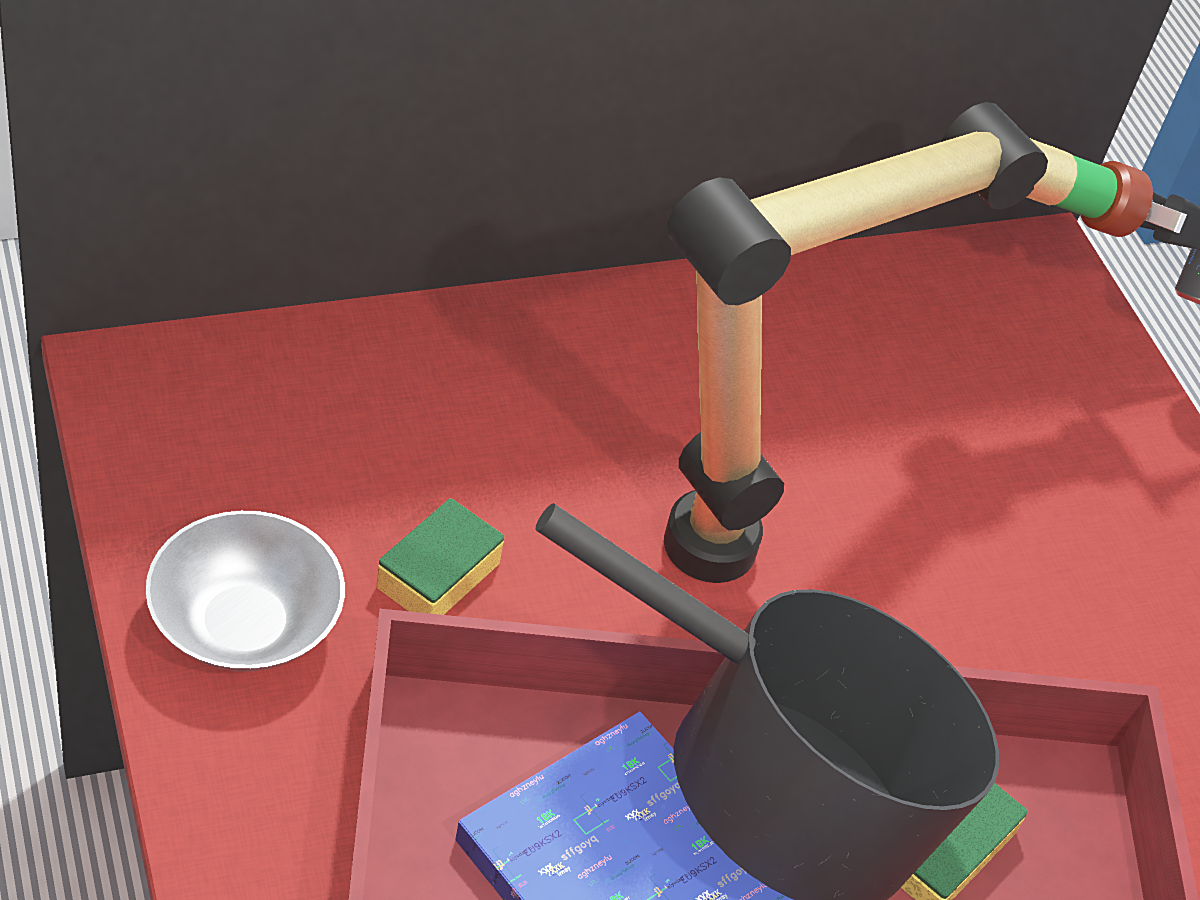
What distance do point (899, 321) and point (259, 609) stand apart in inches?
26.62

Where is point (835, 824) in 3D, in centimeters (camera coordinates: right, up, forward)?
(15.5, -24.7, 138.6)

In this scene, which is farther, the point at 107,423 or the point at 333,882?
the point at 107,423

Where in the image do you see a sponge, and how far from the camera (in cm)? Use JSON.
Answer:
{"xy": [440, 560], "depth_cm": 164.5}

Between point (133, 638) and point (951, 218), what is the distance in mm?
903

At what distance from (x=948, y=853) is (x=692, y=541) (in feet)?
1.071

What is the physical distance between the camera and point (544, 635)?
156.6cm

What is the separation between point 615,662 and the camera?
159.0cm

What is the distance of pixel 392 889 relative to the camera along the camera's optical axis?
4.889 ft

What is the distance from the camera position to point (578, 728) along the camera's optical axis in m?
1.602

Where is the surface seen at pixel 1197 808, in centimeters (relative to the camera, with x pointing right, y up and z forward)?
(46.7, -28.0, 164.1)

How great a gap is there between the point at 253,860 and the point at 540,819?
206mm

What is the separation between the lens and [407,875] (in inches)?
59.02

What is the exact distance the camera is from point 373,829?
1.519 metres

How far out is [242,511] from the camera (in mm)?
1639

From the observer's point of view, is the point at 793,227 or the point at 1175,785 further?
the point at 1175,785

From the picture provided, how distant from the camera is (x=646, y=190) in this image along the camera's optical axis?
187.8 cm
